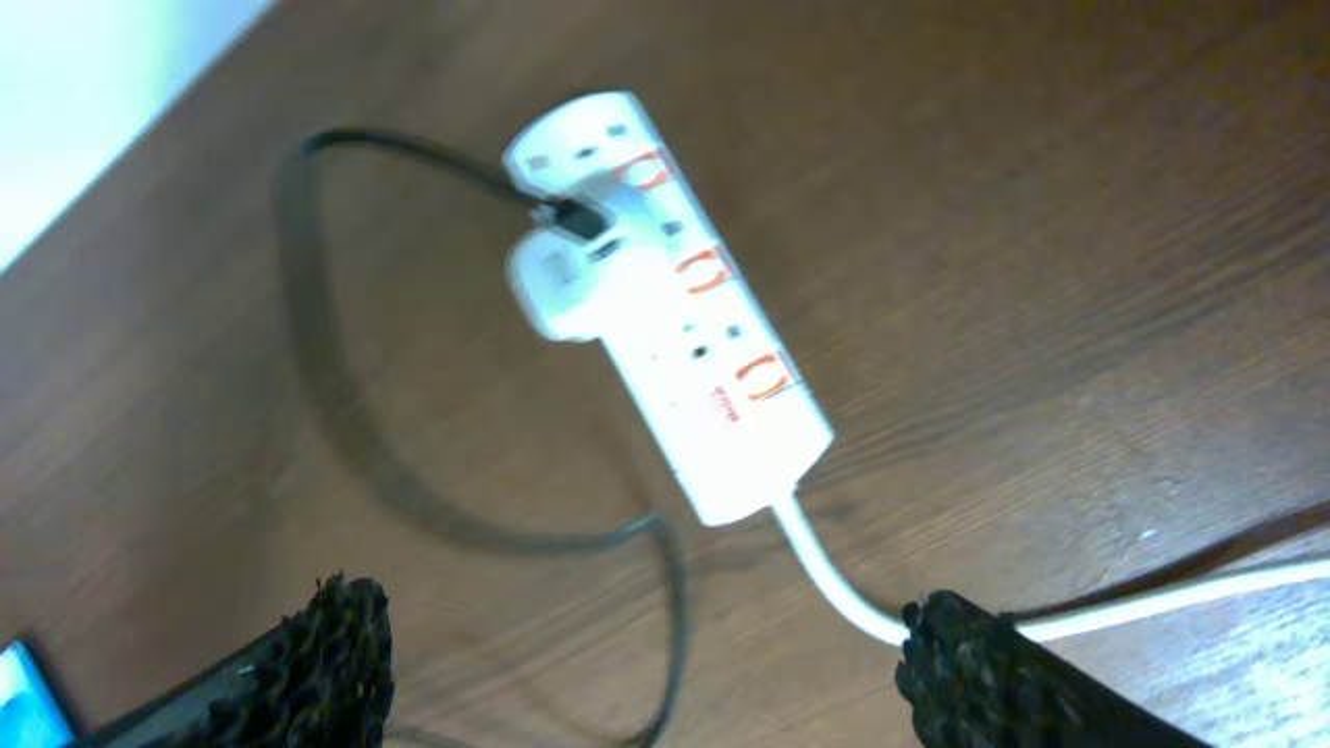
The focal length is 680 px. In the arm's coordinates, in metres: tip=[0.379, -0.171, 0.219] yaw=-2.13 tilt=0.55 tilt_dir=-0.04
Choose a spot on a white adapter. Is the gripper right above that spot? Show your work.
White adapter: at (639, 289)
Spot straight below the gripper: (798, 472)
Error right in the picture ≈ -0.064 m
Error up in the picture ≈ 0.077 m
Picture right, in the arm's axes = (cos(yaw), sin(yaw)) = (cos(-2.13), sin(-2.13)) = (-0.531, -0.848)
Picture up, in the arm's axes = (-sin(yaw), cos(yaw)) = (0.848, -0.531)
Move = error right × picture right + error up × picture up = -0.064 × (-0.531, -0.848) + 0.077 × (0.848, -0.531) = (0.099, 0.013) m
Goal = tip + move = (0.379, -0.171) + (0.099, 0.013) = (0.478, -0.158) m
Length of the move = √(0.099² + 0.013²) = 0.100 m
Lined up (within 0.02 m)? 0.100 ≥ 0.02, so no
